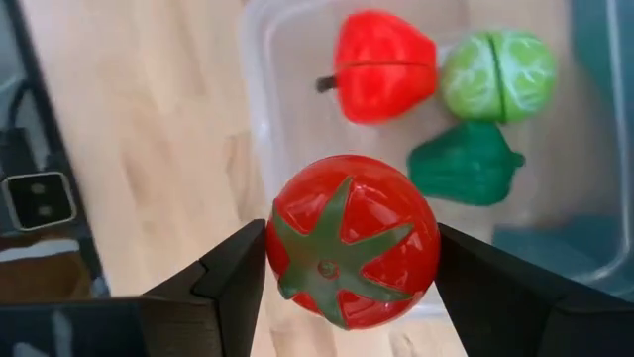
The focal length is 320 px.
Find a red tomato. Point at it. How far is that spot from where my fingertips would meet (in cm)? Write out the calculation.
Where the fingertips would meet: pixel (345, 237), depth ≈ 10.9 cm
Red tomato: pixel (353, 236), depth ≈ 8.3 cm
Forward = object depth − fingertip depth = 8.3 − 10.9 = -2.6 cm
Right of the fingertips ≈ -0.1 cm
Down from the fingertips ≈ -0.5 cm
Straight-line distance = √(forward² + right² + down²) = √((-2.6)² + (-0.1)² + (-0.5)²) = 2.6 cm
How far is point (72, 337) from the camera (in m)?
0.037
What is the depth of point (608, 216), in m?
0.152
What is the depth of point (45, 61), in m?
0.275
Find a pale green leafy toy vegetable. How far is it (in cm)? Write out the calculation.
Location: (498, 69)
Edge pixels: (495, 121), (502, 30)
Apparent size = √((502 − 495)² + (121 − 30)²) = 91 px
Physical size ≈ 4.4 cm
Depth = focal length × physical size ÷ apparent size = 320 × 4.4 ÷ 91 = 15.5 cm
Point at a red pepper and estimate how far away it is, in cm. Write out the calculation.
Location: (383, 78)
Edge pixels: (359, 122), (404, 22)
Apparent size = √((404 − 359)² + (122 − 22)²) = 110 px
Physical size ≈ 5.5 cm
Depth = focal length × physical size ÷ apparent size = 320 × 5.5 ÷ 110 = 16.0 cm
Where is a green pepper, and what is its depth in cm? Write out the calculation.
Location: (463, 165)
Edge pixels: (448, 130), (485, 205)
Apparent size = √((485 − 448)² + (205 − 130)²) = 84 px
Physical size ≈ 4.3 cm
Depth = focal length × physical size ÷ apparent size = 320 × 4.3 ÷ 84 = 16.4 cm
